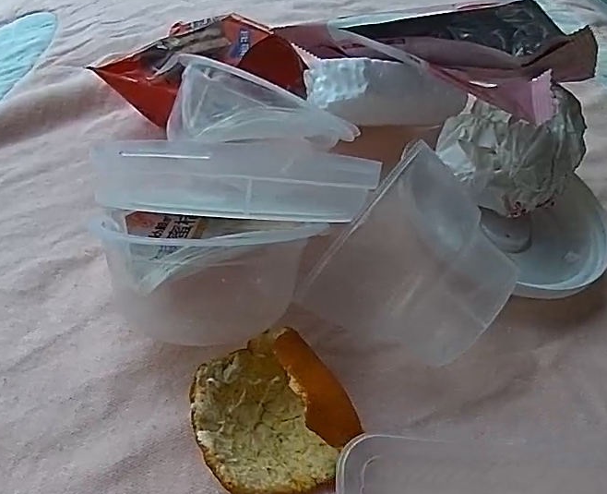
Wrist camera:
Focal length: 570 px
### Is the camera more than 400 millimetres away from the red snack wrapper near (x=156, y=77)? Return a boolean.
false

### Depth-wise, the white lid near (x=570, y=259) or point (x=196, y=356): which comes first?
point (x=196, y=356)

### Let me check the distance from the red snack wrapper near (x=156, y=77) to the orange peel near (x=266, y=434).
16.6 centimetres

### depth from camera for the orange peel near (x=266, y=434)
14.3 centimetres

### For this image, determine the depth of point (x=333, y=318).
16.8 centimetres

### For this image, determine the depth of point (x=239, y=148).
17.4 centimetres

